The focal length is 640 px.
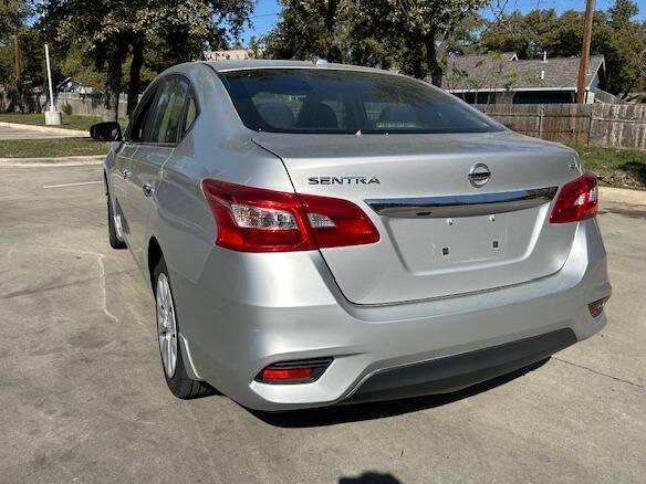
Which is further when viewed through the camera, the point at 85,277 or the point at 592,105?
the point at 592,105

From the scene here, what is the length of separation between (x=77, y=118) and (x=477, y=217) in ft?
143

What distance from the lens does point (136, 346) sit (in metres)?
4.03

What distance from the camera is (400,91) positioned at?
3707mm

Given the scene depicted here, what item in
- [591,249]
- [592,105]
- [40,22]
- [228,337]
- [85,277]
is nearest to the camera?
[228,337]

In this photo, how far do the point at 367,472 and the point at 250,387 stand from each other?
26.8 inches

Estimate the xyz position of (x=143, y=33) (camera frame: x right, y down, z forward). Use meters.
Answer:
(-4.92, -5.70, 17.51)

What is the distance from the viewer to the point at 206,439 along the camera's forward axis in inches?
116

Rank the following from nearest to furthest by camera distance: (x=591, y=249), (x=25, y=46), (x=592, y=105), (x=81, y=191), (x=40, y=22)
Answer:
(x=591, y=249), (x=81, y=191), (x=40, y=22), (x=592, y=105), (x=25, y=46)

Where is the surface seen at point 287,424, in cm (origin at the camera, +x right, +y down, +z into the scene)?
(-17, 87, 307)

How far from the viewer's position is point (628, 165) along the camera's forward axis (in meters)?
14.1

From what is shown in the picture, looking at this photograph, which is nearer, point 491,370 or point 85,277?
point 491,370

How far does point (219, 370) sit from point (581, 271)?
1.68m

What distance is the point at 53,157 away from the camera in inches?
608

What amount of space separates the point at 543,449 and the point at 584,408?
51 centimetres

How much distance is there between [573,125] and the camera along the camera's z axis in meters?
22.4

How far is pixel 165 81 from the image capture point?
419 centimetres

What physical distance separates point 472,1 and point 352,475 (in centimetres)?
1269

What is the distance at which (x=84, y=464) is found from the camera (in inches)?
108

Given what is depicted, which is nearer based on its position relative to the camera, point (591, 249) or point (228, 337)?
point (228, 337)

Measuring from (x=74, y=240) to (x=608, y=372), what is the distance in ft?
17.5

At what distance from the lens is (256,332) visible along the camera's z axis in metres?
2.36

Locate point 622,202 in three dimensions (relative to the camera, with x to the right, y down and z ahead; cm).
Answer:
(455, -60, 971)
